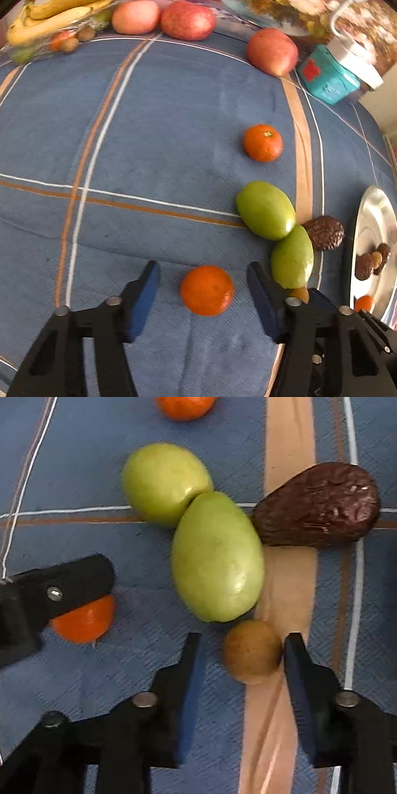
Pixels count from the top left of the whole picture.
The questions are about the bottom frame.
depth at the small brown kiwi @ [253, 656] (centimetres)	12.0
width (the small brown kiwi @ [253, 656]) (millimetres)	27
